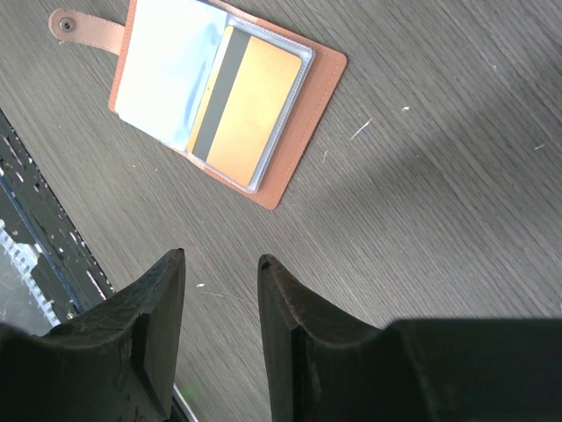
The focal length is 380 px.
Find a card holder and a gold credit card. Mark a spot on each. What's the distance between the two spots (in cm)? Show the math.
Card holder: at (93, 31), depth ~ 27.9 cm
Gold credit card: at (255, 68), depth ~ 22.4 cm
Difference across the image ~ 12.6 cm
Depth difference = 27.9 - 22.4 = 5.5 cm
Distance = sqrt(difference across the image**2 + depth difference**2) = sqrt(12.6**2 + 5.5**2) = 13.7 cm
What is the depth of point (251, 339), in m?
0.30
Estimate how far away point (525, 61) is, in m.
0.17
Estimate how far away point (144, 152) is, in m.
0.30
